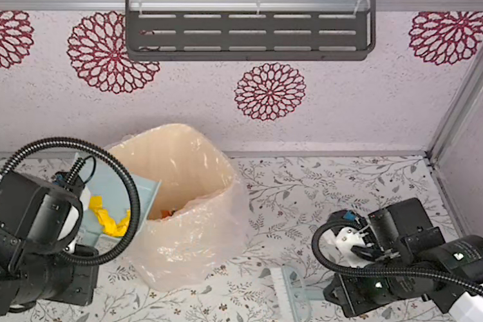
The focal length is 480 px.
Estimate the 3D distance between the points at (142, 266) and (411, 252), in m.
0.446
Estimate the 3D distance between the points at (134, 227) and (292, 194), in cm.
75.8
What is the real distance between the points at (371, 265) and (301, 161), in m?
0.587
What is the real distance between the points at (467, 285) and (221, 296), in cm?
55.5
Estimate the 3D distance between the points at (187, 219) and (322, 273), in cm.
39.3
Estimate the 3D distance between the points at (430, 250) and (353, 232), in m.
0.164
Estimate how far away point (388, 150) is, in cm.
127.6
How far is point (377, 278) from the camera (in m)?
0.639
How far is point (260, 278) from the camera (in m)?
1.016
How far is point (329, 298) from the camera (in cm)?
76.0
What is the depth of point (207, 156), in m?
0.904
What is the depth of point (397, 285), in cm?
61.0
